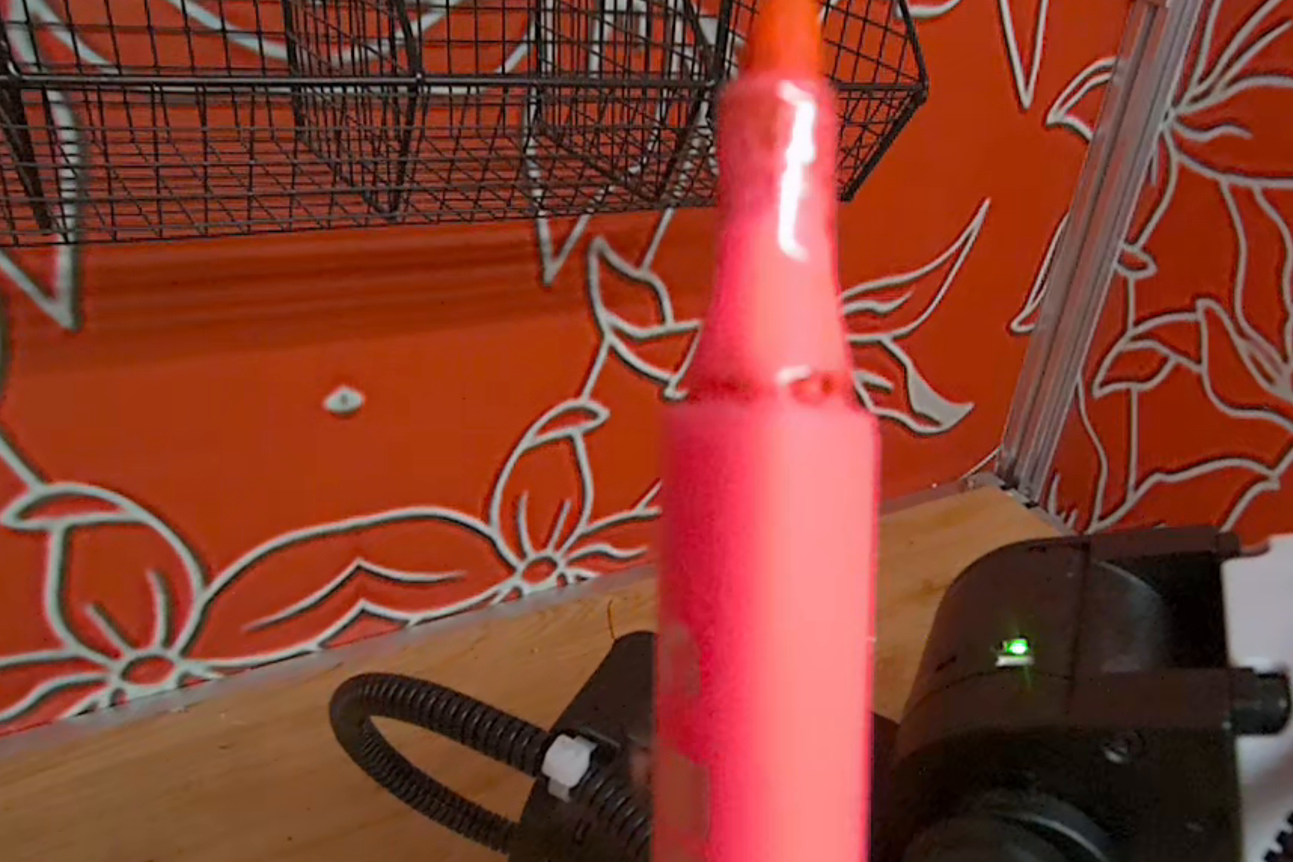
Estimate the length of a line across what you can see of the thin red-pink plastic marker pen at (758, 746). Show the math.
Real span ≈ 1.4 cm
Endpoints: (659, 744), (868, 750)
Span in the image = √((868 - 659)² + (750 - 744)²) = 209 px
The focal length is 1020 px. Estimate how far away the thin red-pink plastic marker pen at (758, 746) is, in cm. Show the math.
Distance = focal length · real span / span in the image = 1020 · 1.4 / 209 = 6.8 cm
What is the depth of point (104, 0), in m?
0.402
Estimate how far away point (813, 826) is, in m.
0.065
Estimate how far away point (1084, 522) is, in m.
0.893
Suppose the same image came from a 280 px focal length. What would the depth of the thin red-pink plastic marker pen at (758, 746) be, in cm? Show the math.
Distance = focal length · real span / span in the image = 280 · 1.4 / 209 = 1.9 cm
